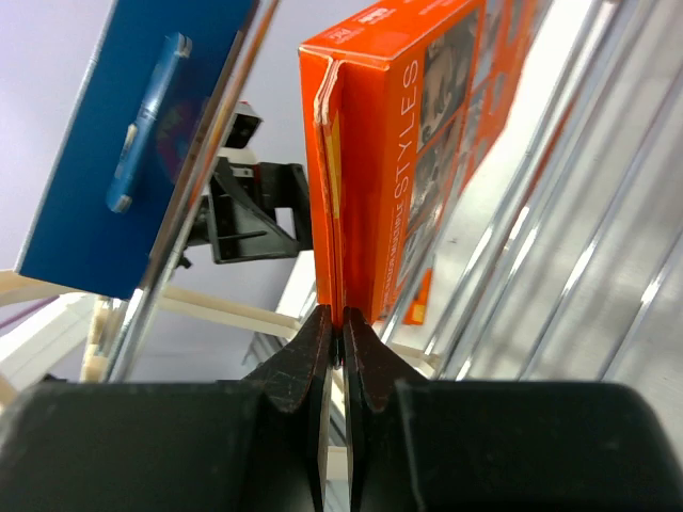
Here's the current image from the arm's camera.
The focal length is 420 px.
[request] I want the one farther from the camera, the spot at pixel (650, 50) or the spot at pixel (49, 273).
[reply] spot at pixel (650, 50)
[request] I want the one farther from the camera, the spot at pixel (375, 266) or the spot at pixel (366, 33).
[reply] spot at pixel (375, 266)
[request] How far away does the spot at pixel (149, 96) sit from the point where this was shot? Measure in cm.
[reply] 12.1
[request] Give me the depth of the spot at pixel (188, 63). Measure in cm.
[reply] 12.5
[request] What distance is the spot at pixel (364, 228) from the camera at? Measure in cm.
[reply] 12.2
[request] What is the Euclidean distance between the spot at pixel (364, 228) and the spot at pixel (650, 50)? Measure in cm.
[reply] 42.4
